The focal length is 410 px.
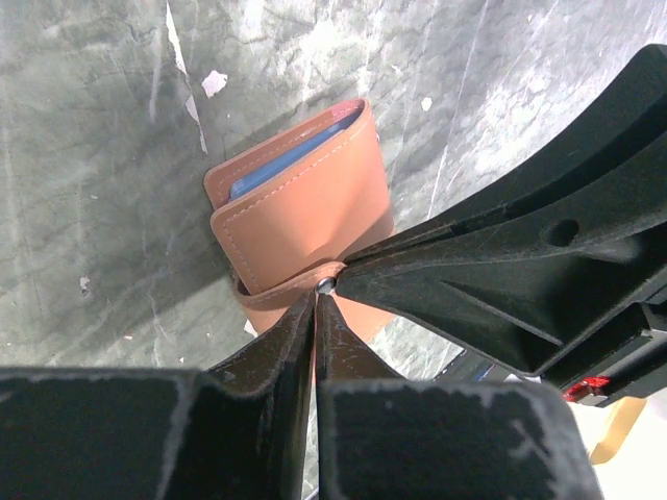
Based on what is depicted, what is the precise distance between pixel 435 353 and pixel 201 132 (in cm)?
25.3

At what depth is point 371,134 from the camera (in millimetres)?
156

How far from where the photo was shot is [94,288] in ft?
0.411

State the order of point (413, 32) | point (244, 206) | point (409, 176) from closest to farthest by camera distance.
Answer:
point (244, 206)
point (413, 32)
point (409, 176)

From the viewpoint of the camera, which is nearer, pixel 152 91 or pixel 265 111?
pixel 152 91

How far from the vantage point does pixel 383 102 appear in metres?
0.179

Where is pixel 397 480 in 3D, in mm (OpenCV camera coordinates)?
(5, 16, 29)

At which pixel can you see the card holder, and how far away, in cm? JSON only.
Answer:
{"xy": [302, 214], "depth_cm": 14.4}

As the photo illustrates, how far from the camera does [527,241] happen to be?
11.5cm

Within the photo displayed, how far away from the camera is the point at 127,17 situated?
10.5cm

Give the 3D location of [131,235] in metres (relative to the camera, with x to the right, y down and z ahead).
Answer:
(-0.063, -0.005, 0.127)

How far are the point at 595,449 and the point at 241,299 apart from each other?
1014 mm

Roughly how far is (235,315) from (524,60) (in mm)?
227

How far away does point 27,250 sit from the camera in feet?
0.360

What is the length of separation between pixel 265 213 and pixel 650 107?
11.1cm

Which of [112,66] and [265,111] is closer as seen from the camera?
[112,66]

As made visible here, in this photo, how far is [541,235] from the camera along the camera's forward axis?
0.370ft

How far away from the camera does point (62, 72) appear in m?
0.101
